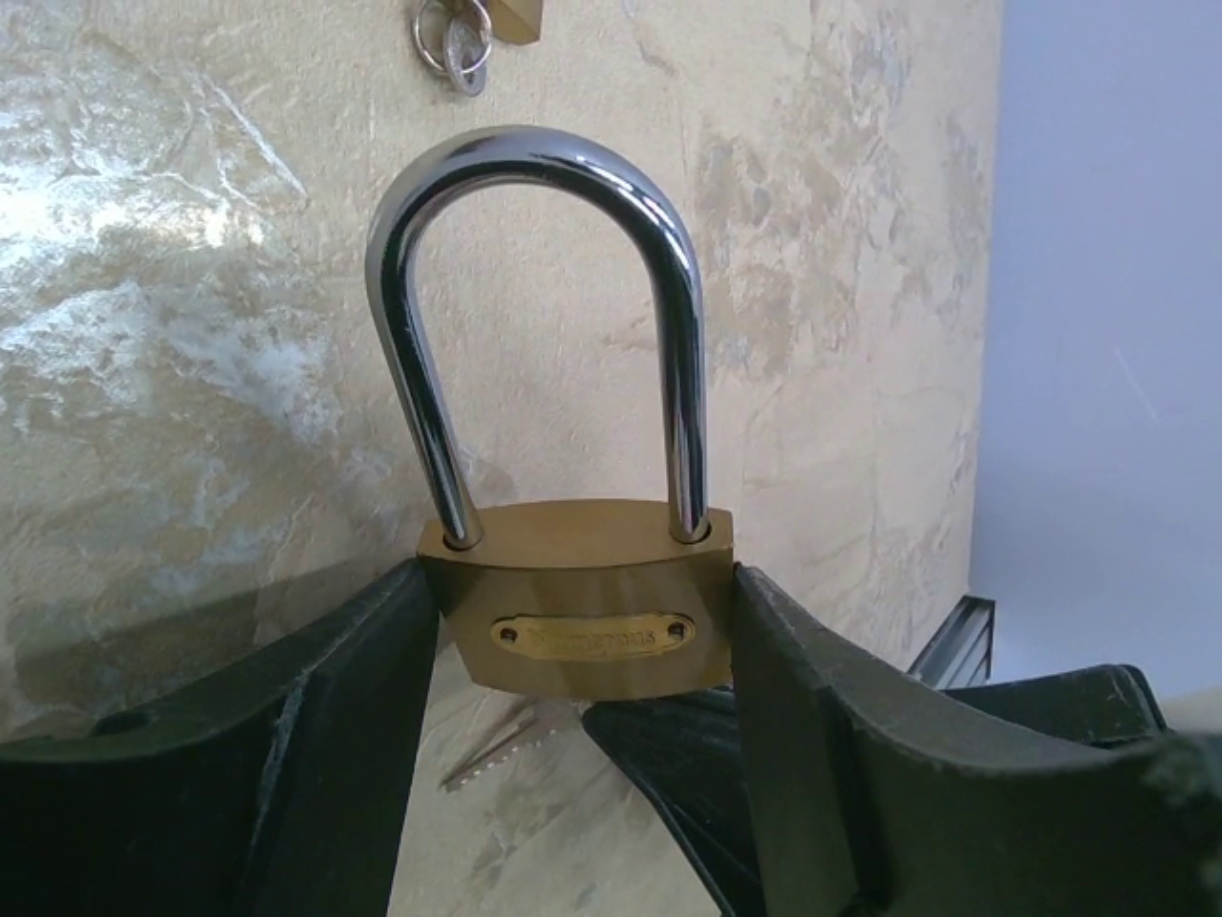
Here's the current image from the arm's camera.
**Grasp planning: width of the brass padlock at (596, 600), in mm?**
Best guess: 45 millimetres.

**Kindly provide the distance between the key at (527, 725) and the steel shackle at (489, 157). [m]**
About 0.149 metres.

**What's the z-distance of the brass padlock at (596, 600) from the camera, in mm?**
Maybe 130 millimetres.

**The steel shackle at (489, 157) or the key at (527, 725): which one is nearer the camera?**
I'd say the steel shackle.

